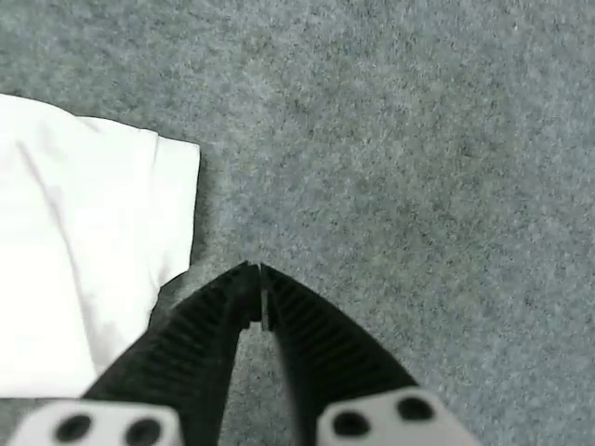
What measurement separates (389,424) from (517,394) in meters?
0.252

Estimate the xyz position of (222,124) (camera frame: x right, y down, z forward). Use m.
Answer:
(-0.033, -0.044, 0.200)

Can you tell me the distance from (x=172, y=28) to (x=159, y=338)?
0.149 meters

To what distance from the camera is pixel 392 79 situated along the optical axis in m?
0.222

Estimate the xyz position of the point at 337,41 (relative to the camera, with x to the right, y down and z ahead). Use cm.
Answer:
(2.3, -8.8, 21.0)

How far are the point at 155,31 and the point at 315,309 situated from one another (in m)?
0.150

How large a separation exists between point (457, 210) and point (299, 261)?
3.97 inches

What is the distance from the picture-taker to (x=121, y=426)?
0.234 ft

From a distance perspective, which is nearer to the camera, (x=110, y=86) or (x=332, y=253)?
(x=110, y=86)

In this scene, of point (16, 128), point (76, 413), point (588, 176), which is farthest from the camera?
point (588, 176)

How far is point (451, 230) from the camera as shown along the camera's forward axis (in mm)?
248

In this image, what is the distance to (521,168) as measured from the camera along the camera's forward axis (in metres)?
0.258

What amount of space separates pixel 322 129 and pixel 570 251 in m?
0.190

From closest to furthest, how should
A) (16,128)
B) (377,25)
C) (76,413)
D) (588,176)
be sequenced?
(76,413) → (16,128) → (377,25) → (588,176)

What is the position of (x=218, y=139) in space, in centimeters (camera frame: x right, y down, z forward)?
(-3.5, -3.7, 20.0)

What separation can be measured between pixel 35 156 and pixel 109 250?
5.0 cm

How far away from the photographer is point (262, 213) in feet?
0.688

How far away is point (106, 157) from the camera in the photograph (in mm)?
189

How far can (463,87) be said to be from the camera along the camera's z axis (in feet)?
0.782

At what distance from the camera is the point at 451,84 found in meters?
0.236

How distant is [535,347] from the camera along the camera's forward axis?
27.6cm

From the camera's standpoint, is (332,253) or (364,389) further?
(332,253)

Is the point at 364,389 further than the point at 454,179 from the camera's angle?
No
